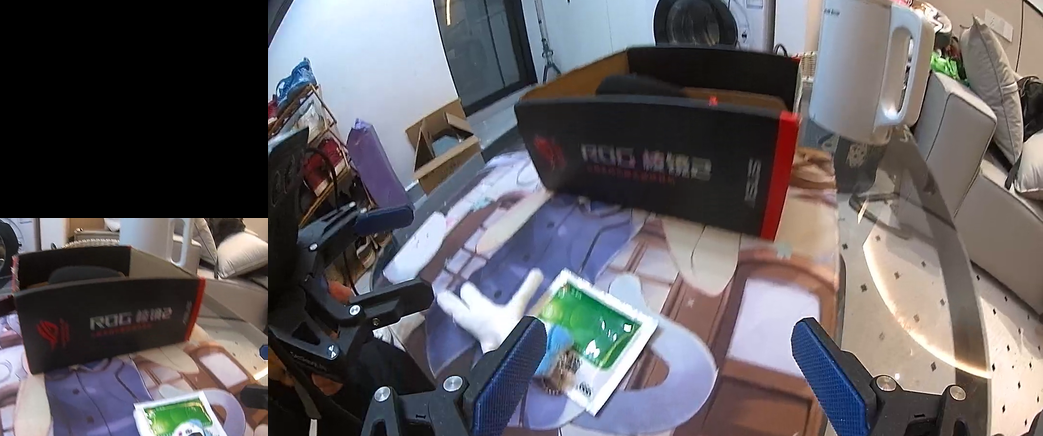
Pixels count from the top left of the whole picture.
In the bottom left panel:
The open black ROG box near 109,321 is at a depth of 0.24 m.
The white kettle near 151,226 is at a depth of 0.49 m.
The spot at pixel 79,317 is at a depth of 0.22 m.
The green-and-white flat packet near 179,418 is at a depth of 0.20 m.
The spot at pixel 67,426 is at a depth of 0.18 m.
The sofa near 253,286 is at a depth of 1.24 m.
